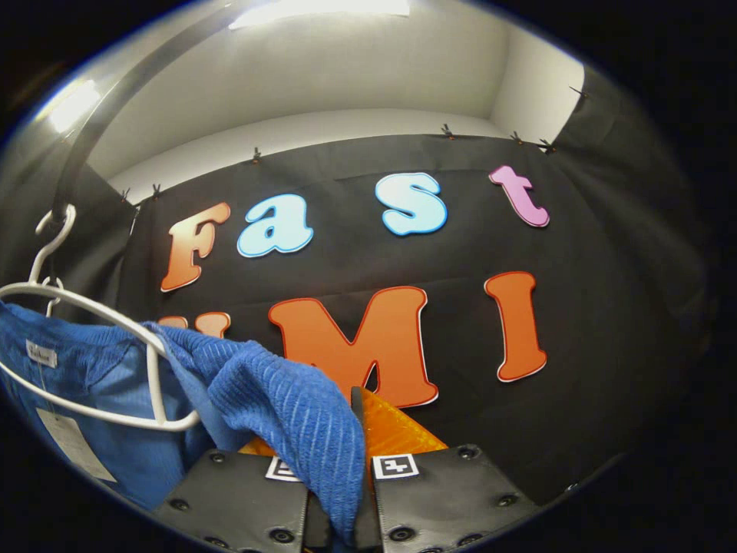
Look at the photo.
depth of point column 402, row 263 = 559 mm
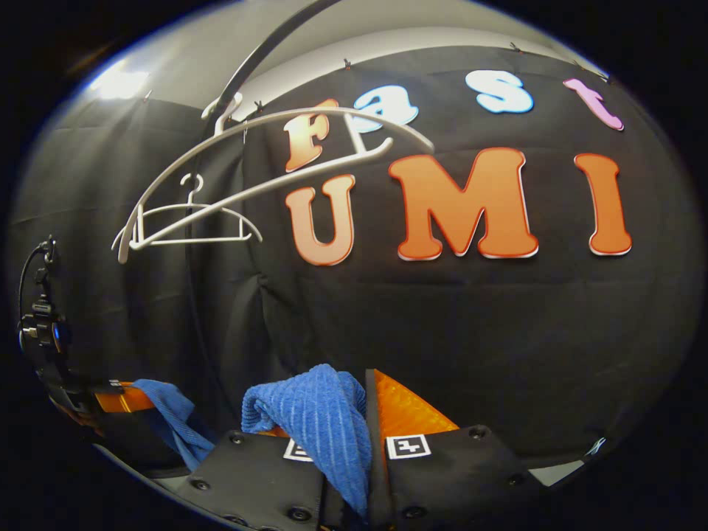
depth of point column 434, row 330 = 567 mm
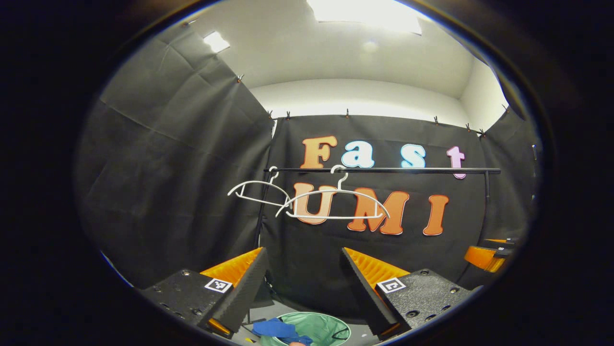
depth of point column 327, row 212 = 943 mm
